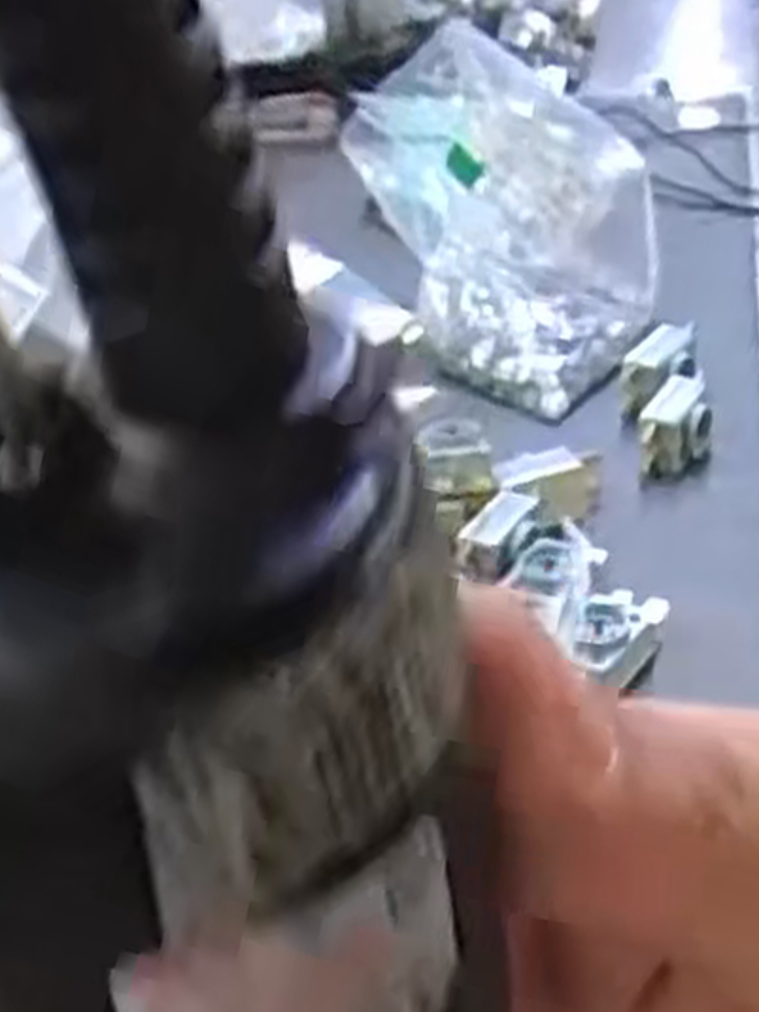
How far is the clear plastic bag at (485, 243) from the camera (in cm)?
72.1
